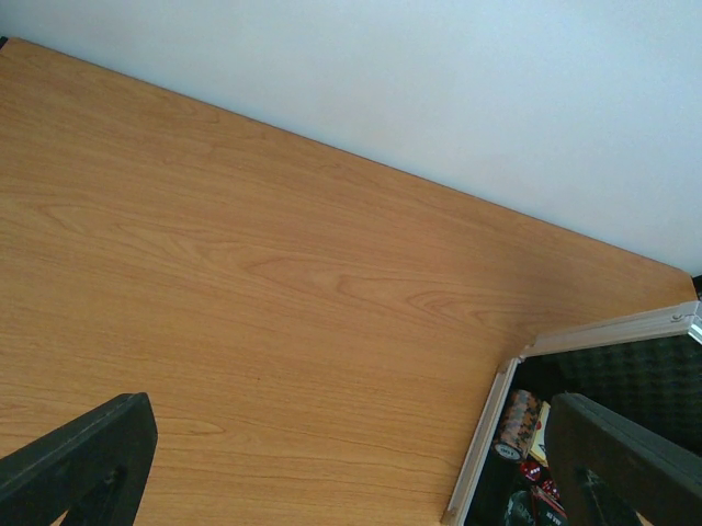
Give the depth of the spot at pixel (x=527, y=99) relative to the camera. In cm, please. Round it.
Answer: 50 centimetres
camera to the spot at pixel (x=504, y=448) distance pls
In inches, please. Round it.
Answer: 18 inches
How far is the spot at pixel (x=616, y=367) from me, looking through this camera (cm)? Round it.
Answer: 43 centimetres
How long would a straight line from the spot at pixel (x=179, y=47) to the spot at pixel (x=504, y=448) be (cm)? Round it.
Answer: 57 centimetres
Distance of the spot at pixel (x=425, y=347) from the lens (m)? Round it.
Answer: 0.51 metres
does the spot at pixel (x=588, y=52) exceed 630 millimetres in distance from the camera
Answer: No
